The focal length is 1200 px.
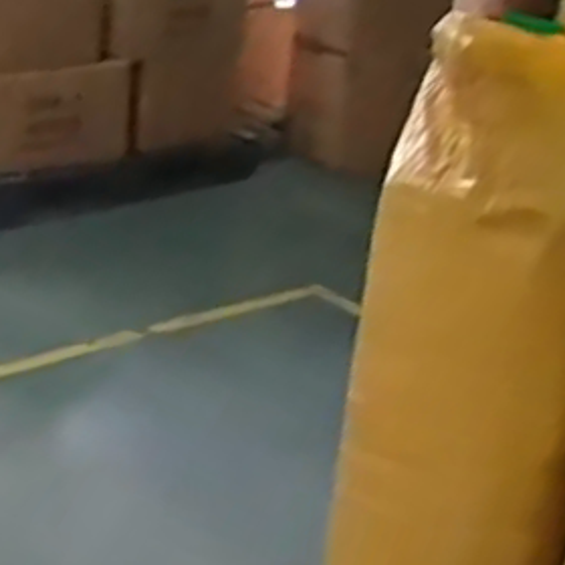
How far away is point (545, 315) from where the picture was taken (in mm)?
1443

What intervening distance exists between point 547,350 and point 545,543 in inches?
10.63

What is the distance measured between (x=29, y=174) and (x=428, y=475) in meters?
1.514

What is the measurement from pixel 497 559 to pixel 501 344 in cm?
30.4

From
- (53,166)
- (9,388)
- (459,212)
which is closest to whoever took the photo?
(459,212)

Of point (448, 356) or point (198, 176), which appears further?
point (198, 176)

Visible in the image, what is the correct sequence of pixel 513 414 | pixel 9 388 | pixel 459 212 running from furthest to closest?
pixel 9 388 → pixel 513 414 → pixel 459 212

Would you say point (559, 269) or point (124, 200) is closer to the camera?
point (559, 269)

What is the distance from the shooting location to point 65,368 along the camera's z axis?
6.965 feet

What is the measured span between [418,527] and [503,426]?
177mm

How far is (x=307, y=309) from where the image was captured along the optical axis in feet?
8.026

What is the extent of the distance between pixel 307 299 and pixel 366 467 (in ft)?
3.066

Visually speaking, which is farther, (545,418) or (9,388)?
(9,388)

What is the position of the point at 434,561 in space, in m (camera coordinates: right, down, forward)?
(0.192, 0.355, 1.554)

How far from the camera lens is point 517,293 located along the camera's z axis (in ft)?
4.603

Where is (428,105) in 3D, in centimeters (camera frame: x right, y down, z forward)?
(16.3, -19.8, 136.3)

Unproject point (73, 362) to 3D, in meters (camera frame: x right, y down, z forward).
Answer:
(-0.374, 0.143, 2.129)

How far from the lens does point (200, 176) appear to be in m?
2.923

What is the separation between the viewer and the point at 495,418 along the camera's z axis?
148.7 centimetres

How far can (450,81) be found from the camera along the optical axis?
1339 millimetres

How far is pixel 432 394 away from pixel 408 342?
83 millimetres

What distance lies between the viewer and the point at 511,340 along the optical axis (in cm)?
143.9

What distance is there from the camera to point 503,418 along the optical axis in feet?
4.885
